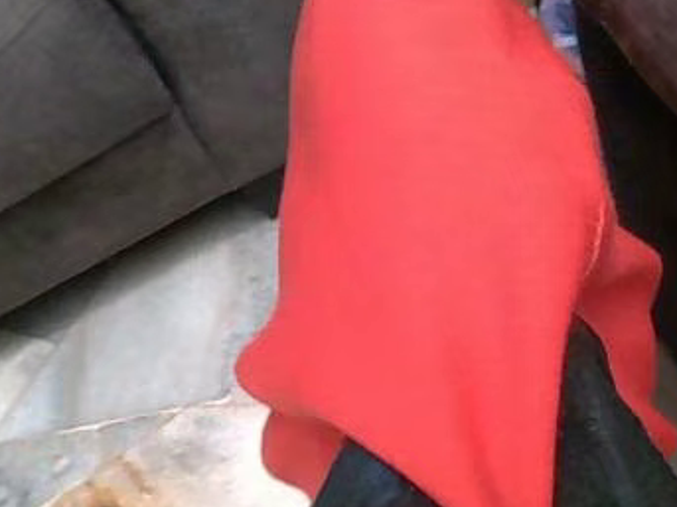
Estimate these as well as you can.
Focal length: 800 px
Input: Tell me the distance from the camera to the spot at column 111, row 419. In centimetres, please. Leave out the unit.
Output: 88.9
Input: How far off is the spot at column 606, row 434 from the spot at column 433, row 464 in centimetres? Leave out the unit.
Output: 1.4
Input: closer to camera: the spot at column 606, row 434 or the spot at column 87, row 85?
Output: spot at column 606, row 434
